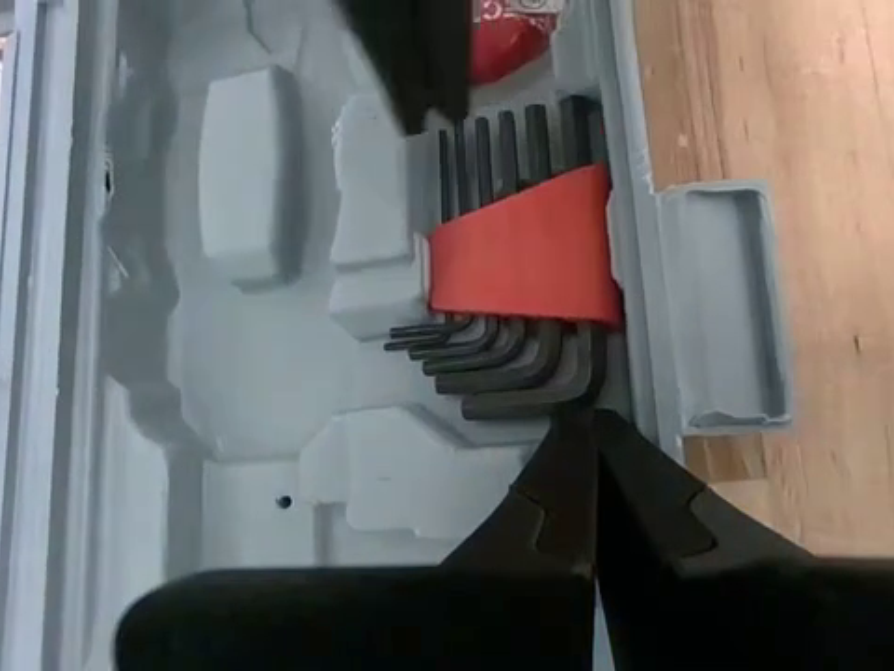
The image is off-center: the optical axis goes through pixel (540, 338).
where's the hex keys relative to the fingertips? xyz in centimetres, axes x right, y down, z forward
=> (-2.1, -5.6, 0.6)
